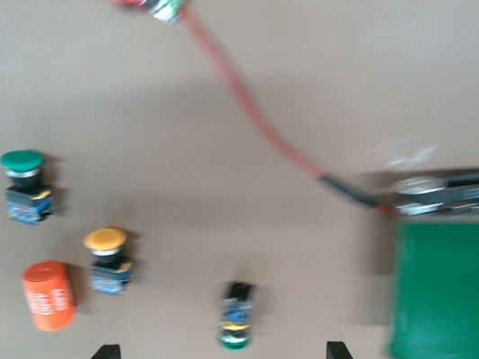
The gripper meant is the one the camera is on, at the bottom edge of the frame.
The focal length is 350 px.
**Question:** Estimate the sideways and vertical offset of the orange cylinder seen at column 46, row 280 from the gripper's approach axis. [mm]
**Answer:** It's 235 millimetres left and 34 millimetres down in the gripper's frame.

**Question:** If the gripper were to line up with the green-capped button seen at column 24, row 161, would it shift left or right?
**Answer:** For the green-capped button seen at column 24, row 161, it's left.

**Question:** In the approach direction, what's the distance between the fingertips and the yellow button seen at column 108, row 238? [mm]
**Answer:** Roughly 231 millimetres ahead of the tips.

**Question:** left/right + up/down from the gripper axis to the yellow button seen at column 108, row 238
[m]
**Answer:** Aligning the claw with the yellow button seen at column 108, row 238 in the gripper frame takes 0.148 metres left and 0.021 metres up.

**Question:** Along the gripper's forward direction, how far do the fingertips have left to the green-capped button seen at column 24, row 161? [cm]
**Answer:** That'd be 21.1 centimetres.

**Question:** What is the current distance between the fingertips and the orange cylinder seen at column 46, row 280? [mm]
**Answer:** Approximately 347 millimetres.

